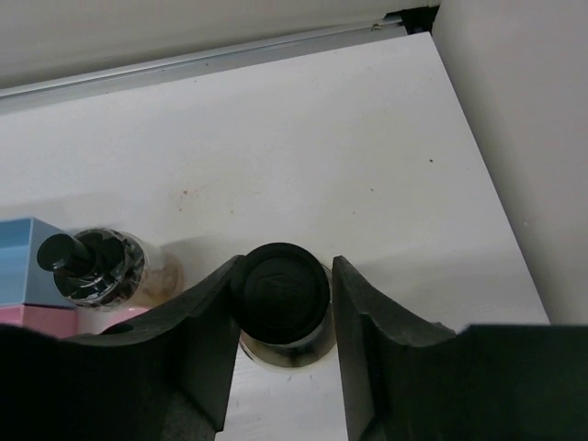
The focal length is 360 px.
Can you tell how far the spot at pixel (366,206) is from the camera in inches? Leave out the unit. 15
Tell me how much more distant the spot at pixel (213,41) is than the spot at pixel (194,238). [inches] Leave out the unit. 3
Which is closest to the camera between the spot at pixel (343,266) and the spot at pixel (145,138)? spot at pixel (343,266)
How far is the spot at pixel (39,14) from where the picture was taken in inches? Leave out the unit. 15
